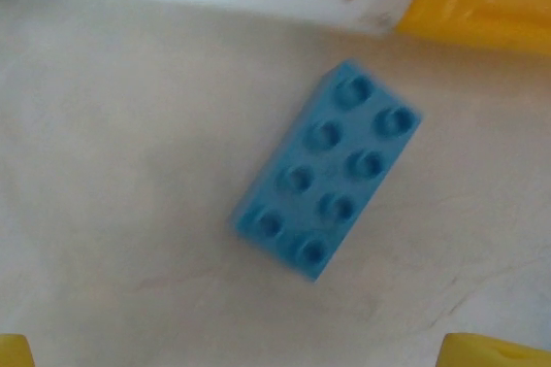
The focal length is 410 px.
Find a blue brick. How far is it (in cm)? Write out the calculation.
Position in the image: (329, 170)
Edge pixels: (270, 253), (382, 86)
Span in the image = √((382 - 270)² + (253 - 86)²) = 201 px
Actual span ≈ 6.2 cm
Depth = focal length · actual span / span in the image = 410 · 6.2 / 201 = 12.6 cm
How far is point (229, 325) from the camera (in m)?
0.145
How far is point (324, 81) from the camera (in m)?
0.131
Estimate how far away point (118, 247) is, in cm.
13.9
